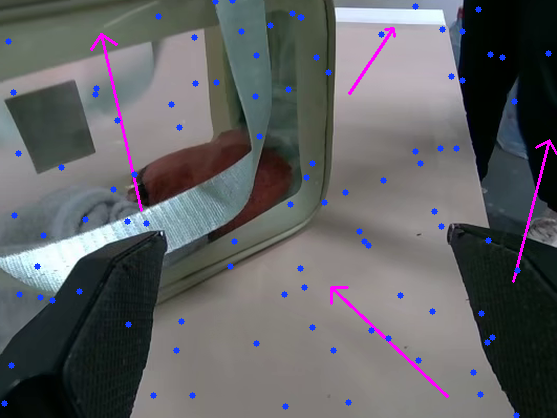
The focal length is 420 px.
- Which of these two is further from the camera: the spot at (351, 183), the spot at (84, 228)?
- The spot at (351, 183).
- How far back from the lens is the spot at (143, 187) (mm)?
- 233 mm.
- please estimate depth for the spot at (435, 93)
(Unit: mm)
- 414 mm.
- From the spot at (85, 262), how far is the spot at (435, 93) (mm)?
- 407 mm.
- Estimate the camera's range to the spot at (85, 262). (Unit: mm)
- 78 mm.
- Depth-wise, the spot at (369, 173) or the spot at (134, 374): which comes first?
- The spot at (134, 374).
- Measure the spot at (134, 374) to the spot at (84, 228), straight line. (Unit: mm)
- 137 mm.
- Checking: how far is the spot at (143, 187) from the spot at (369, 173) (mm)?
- 161 mm.
